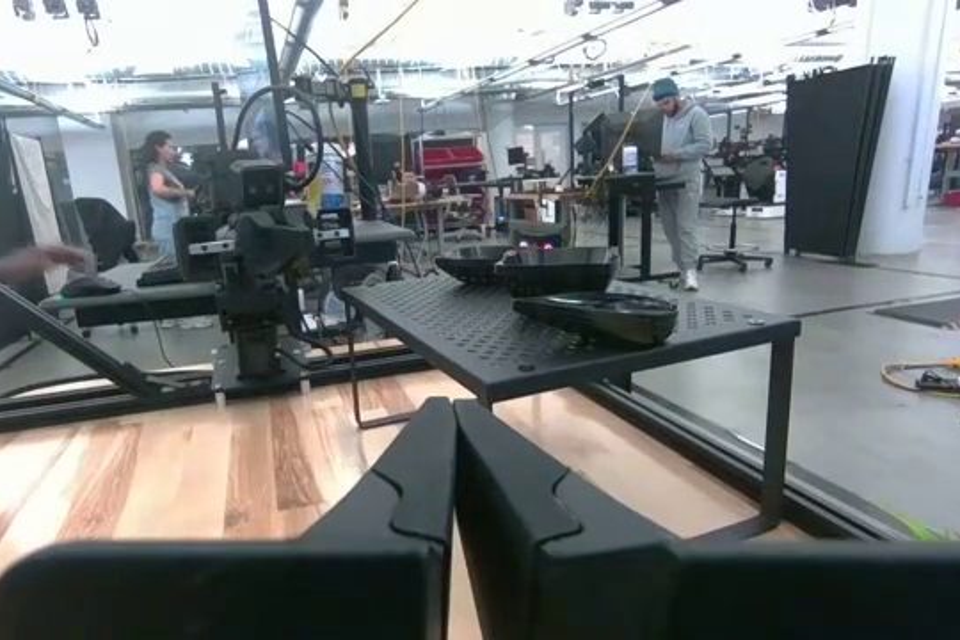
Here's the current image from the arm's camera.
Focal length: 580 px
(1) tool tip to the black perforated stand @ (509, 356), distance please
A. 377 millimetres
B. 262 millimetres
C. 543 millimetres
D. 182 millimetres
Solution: B
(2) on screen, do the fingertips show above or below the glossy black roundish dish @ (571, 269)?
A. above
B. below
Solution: B
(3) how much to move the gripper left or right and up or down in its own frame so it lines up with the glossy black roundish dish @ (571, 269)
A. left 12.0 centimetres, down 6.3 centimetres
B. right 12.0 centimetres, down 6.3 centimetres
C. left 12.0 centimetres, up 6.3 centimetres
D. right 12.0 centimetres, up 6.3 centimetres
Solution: B
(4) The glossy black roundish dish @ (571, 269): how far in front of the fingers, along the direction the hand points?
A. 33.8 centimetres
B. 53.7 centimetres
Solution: A
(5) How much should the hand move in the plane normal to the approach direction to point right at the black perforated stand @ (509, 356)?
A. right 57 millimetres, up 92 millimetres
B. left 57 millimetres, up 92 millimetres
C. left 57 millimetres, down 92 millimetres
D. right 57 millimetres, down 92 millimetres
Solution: D
